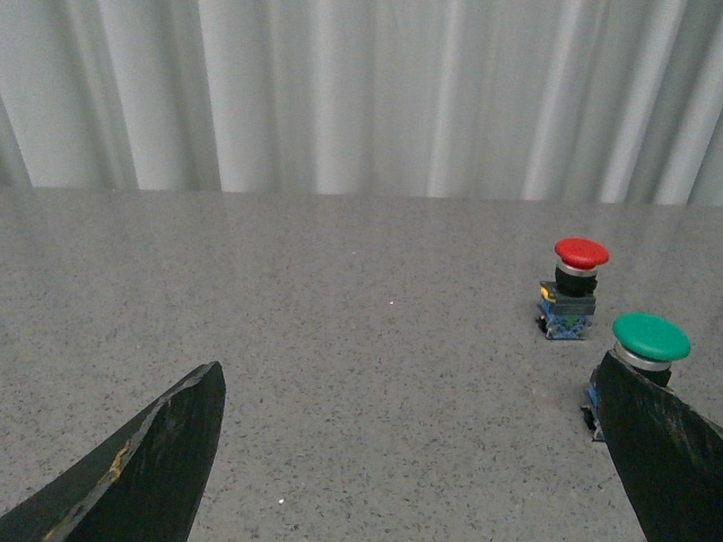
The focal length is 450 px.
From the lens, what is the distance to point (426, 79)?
1.949ft

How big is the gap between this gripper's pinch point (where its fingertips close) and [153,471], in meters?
0.05

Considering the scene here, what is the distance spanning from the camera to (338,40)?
57.2 cm

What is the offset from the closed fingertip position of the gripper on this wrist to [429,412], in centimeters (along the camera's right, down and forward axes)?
(3.6, 6.7, 19.4)

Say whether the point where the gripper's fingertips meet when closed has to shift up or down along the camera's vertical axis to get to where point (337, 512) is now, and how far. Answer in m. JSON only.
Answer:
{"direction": "down", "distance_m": 0.101}

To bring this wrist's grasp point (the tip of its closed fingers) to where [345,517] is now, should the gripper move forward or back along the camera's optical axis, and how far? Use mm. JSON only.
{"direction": "forward", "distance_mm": 130}

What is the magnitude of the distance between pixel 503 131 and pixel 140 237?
494 millimetres

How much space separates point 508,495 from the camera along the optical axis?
9.58 inches

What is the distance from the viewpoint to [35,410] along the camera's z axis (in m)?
0.29

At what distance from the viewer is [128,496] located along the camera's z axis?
65mm

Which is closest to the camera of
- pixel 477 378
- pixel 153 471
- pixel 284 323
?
pixel 153 471

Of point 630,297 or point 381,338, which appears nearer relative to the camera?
point 381,338

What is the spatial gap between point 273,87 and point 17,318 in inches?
16.61

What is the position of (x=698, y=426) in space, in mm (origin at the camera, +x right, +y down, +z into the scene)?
(58, 25, 77)

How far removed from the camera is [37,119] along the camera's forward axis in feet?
2.10

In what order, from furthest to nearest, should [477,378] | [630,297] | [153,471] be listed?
[630,297]
[477,378]
[153,471]

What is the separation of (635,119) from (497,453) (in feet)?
1.78

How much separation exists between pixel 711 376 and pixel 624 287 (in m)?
0.13

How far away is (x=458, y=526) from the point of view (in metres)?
0.23

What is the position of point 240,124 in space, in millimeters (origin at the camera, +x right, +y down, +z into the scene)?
(-171, -216, 634)

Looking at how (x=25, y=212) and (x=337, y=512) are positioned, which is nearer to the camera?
(x=337, y=512)

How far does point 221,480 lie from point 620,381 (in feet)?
0.74

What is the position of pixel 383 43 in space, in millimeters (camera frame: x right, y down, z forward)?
(29, -306, 586)

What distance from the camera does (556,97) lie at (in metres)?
0.59

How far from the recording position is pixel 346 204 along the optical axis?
0.64m

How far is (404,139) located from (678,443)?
60.3 cm
